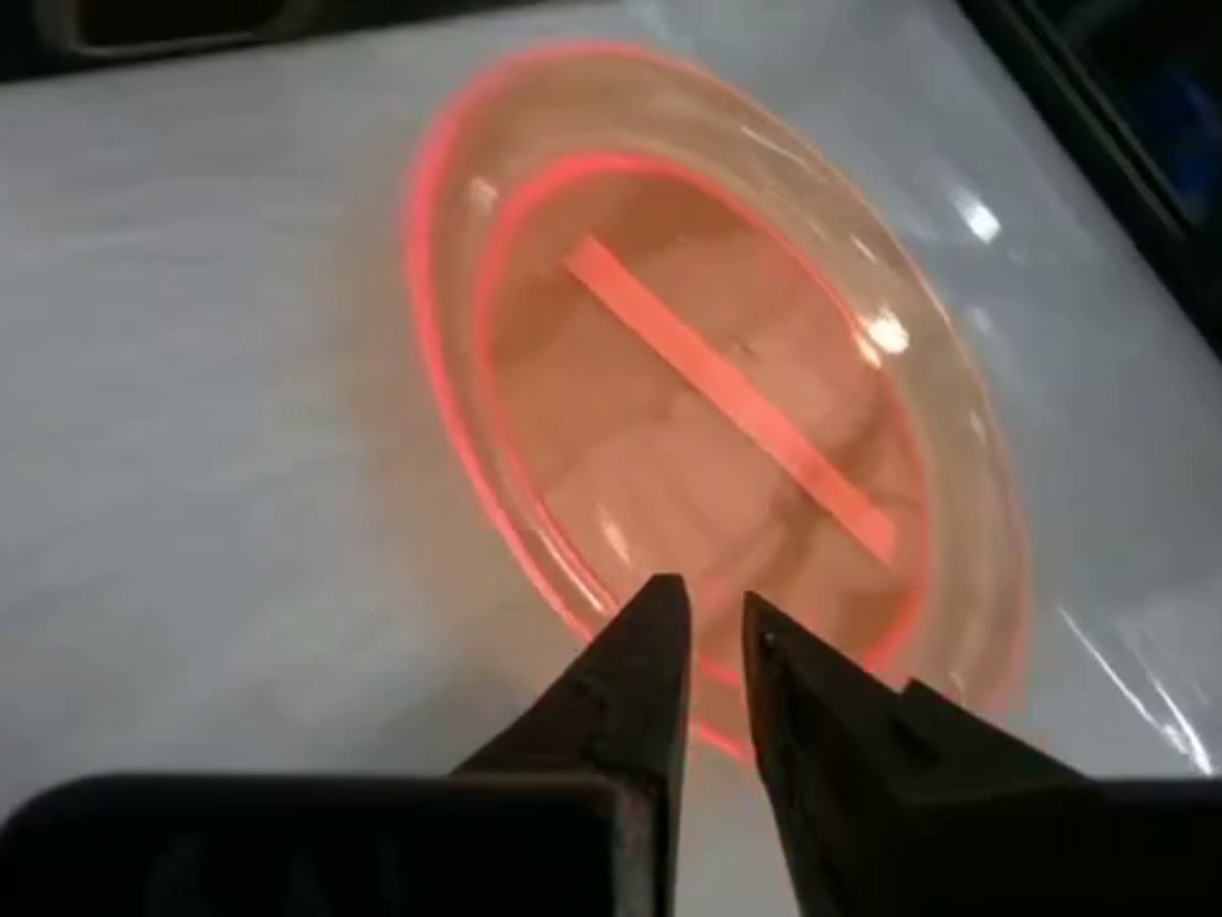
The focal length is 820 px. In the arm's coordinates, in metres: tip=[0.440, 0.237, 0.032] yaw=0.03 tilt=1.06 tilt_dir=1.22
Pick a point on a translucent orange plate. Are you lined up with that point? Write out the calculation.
Translucent orange plate: pixel (724, 406)
Where the gripper would land if it went straight down: (589, 660)
Gap right in the image ≈ 0.029 m
Gap up in the image ≈ 0.061 m
Image right, in the arm's axes = (cos(yaw), sin(yaw)) = (cos(0.03), sin(0.03)) = (1.000, 0.030)
Image up, in the arm's axes = (-sin(yaw), cos(yaw)) = (-0.030, 1.000)
Move = gap right * image right + gap up * image up = 0.029 * (1.000, 0.030) + 0.061 * (-0.030, 1.000) = (0.027, 0.062) m
New position = tip + move = (0.440, 0.237) + (0.027, 0.062) = (0.467, 0.299) m
Length of the move = sqrt(0.027^2 + 0.062^2) = 0.068 m
Lined up (within 0.02 m)? 0.068 >= 0.02, so no
